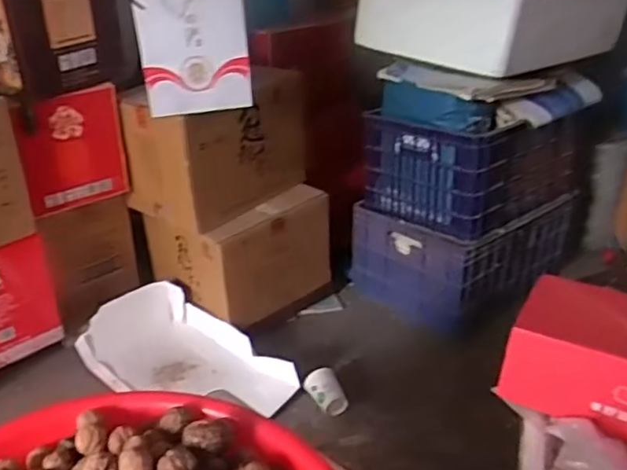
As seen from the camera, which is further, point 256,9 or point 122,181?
point 256,9

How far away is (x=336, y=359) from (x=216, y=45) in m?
0.764

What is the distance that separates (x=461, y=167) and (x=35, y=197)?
2.979ft

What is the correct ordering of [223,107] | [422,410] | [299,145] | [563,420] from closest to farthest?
[563,420], [223,107], [422,410], [299,145]

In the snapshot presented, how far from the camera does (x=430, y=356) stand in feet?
4.650

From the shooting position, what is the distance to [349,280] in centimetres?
167.5

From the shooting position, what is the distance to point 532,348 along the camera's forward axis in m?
0.706

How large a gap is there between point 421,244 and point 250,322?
427mm

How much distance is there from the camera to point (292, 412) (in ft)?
4.340

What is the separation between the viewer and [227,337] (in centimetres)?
140.9

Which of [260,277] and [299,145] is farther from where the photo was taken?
[299,145]

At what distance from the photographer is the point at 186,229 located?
4.599 feet

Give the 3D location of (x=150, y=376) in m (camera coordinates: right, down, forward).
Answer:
(-0.380, 0.330, 1.420)

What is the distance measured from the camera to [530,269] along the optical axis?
1.529m

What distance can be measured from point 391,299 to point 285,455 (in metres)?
1.001

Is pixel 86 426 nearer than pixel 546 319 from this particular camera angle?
Yes

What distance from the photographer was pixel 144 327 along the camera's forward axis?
4.797ft

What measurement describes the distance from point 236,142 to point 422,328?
1.941 feet

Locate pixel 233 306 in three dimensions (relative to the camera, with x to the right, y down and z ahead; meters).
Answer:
(-0.185, 0.163, 1.418)

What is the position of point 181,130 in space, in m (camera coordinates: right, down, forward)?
(-0.275, -0.218, 1.286)

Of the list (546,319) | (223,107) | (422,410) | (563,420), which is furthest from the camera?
(422,410)

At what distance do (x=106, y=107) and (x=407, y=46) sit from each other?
0.653m

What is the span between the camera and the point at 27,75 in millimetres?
1216
